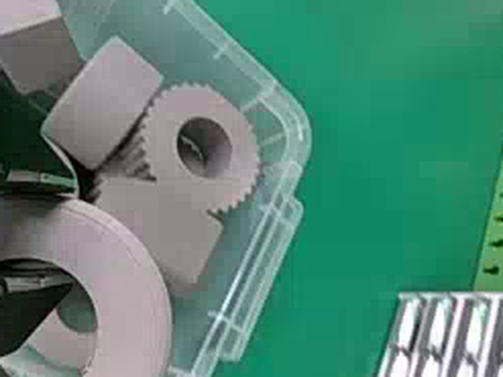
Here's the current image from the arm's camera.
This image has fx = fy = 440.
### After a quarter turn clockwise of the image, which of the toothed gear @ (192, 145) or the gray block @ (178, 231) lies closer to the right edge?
the toothed gear

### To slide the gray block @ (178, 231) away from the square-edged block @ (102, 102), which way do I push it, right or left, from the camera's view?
right

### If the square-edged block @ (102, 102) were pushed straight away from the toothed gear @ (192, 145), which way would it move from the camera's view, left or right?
left

